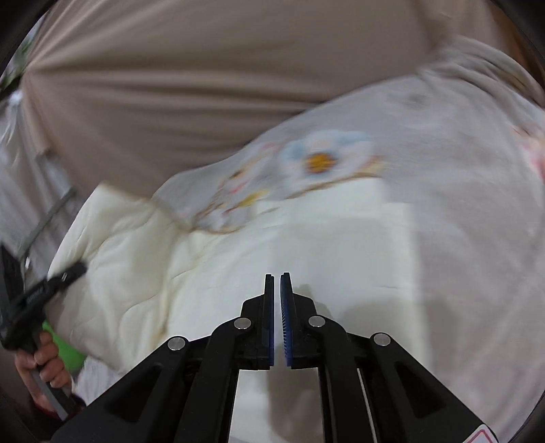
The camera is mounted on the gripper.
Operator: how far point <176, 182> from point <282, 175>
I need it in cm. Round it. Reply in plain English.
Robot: The Euclidean distance from point <176, 182> to point <282, 175> measures 46 cm.
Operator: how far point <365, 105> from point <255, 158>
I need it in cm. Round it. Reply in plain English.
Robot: The Euclidean distance from point <365, 105> to point <255, 158> measures 30 cm.
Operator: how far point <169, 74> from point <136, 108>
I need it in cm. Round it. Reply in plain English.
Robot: The Euclidean distance from point <169, 74> to point <136, 108> measures 15 cm.
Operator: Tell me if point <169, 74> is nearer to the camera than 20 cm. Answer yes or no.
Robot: no
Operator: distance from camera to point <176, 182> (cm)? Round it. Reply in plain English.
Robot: Point <176, 182> is at a depth of 68 cm.
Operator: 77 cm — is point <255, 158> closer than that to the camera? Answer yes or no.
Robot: yes
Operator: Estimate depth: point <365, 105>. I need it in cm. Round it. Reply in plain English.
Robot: In camera coordinates, point <365, 105> has a depth of 39 cm.
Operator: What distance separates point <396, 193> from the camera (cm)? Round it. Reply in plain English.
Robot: From the look of it, point <396, 193> is 26 cm from the camera.
